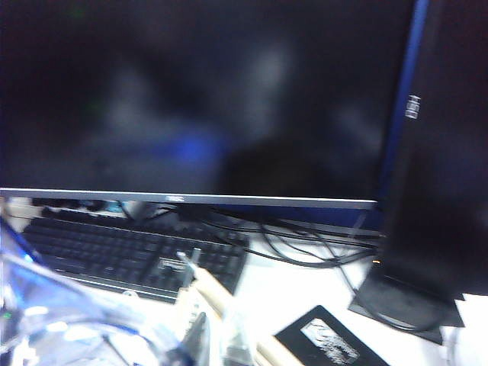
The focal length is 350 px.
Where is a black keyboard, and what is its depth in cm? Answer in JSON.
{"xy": [117, 255], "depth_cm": 58.8}
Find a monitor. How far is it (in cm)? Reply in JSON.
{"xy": [216, 102], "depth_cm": 47.3}
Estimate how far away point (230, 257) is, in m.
0.566
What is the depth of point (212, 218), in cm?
68.7
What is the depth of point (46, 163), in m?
0.541
